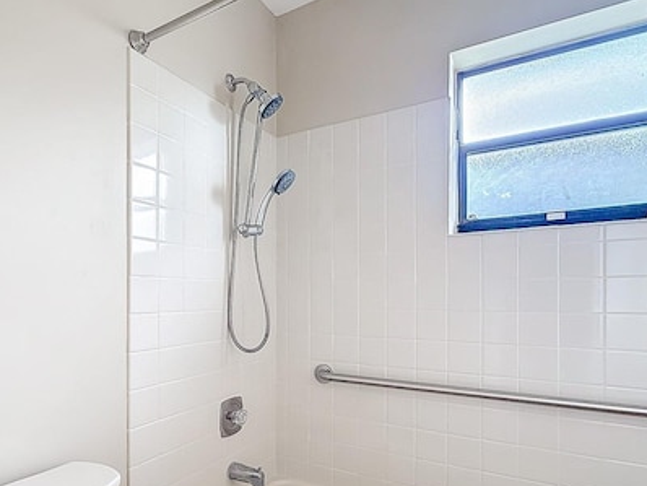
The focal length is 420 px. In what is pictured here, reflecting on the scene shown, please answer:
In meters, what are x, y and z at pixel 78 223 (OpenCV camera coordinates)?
(-0.63, -0.05, 1.02)

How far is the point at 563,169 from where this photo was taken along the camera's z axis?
1662mm

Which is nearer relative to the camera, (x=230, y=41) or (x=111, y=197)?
(x=111, y=197)

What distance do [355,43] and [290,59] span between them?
1.00 ft

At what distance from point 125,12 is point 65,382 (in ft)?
3.46

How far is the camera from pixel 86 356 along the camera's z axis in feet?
3.29

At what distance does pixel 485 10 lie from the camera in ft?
5.63

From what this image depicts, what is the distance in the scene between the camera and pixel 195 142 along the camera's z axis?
148 cm

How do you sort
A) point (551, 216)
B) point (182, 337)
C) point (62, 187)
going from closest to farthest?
point (62, 187)
point (182, 337)
point (551, 216)

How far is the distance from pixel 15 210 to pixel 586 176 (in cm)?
173

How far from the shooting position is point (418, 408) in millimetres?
1617

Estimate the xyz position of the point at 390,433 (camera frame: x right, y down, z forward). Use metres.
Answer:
(0.25, 0.76, 1.64)

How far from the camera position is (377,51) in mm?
1867

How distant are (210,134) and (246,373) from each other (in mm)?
939

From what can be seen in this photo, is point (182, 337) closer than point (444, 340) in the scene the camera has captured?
Yes

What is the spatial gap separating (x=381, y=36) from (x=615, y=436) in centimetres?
163

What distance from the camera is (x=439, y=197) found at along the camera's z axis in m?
1.68

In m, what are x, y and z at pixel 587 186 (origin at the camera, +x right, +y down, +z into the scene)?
(0.86, -0.17, 1.62)

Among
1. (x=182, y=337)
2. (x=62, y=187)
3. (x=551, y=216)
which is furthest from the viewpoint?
(x=551, y=216)

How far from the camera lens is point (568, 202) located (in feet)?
5.34

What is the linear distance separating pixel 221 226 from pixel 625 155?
1.37 metres

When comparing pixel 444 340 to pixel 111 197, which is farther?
pixel 444 340

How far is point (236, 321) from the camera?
1633 millimetres
